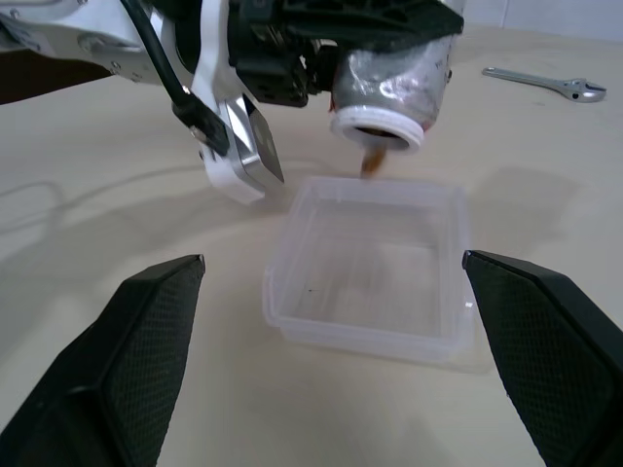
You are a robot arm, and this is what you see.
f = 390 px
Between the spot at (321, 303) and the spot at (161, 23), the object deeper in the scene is the spot at (321, 303).
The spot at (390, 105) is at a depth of 0.153 meters.
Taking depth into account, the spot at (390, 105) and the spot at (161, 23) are 0.117 meters apart.
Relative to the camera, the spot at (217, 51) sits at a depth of 0.169 meters.
